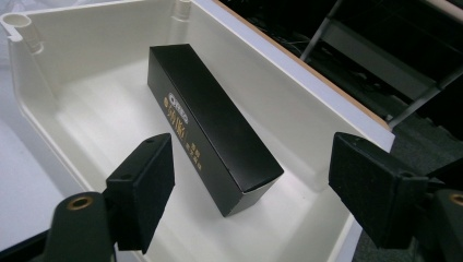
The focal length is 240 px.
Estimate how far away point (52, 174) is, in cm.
20.1
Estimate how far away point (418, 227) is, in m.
0.065
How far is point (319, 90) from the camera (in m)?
0.422
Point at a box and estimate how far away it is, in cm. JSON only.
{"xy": [213, 128], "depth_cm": 21.2}
